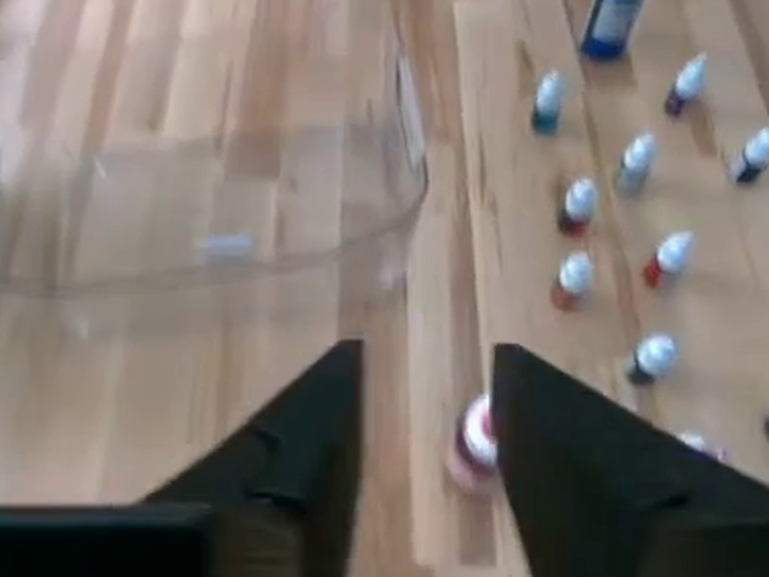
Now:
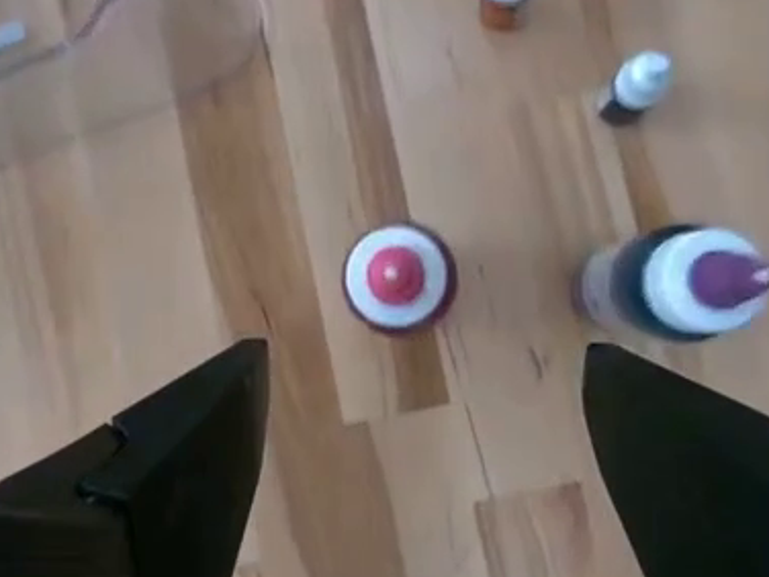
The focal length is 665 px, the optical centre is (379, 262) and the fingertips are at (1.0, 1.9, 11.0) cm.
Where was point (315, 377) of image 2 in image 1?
[399, 525]
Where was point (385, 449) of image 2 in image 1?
out of view
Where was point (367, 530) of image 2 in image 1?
out of view
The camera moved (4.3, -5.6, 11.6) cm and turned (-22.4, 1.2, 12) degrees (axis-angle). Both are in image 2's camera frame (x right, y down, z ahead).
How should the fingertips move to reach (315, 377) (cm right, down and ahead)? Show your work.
In image 1: (399, 525)
Lens distortion: small
With the camera's turn undone = (399, 525) rotated by (22.4, -1.2, -12) degrees = (408, 246)
Parallax in y = 246 − 377 = -131 px
Pixels from centre = 246 − 262 = -16 px
Depth = (focal length × move down − pixels from centre × move ahead) / parallax = (665 × (-5.6) − (-16) × 11.6) / (-131) = (-3724 − (-185.6)) / (-131) = -3538.4 / (-131) = 27.0 cm
Right of the camera = (x − centre x) × depth / focal length = (315 − 379) × 27.0 / 665 = -2.6 cm
Down from the camera = (y − centre y) × depth / focal length = (377 − 262) × 27.0 / 665 = 4.7 cm
Offset = (right, down, depth) − fingertips = (-2.6, 4.7, 27.0) − (1.0, 1.9, 11.0) = (-3.6, 2.8, 16.0) cm
Between the fingers? no
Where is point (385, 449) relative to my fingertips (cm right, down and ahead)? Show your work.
In image 1: out of view, so can't triangulate
Depth ≈ 26.6 cm
Right of the camera = (x − centre x) × depth / focal length = (385 − 379) × 26.6 / 665 = 0.2 cm
Down from the camera = (y − centre y) × depth / focal length = (449 − 262) × 26.6 / 665 = 7.5 cm
Offset = (right, down, depth) − fingertips = (0.2, 7.5, 26.6) − (1.0, 1.9, 11.0) = (-0.8, 5.6, 15.6) cm
Between the fingers? no
